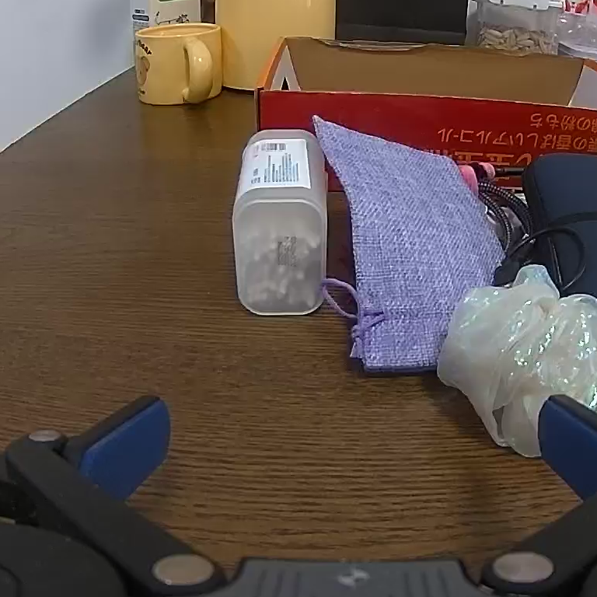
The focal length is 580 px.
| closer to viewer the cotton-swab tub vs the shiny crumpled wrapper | the shiny crumpled wrapper |
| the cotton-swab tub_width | 0.041m |
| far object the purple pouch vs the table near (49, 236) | the table |
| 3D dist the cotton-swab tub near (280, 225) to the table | 0.182m |
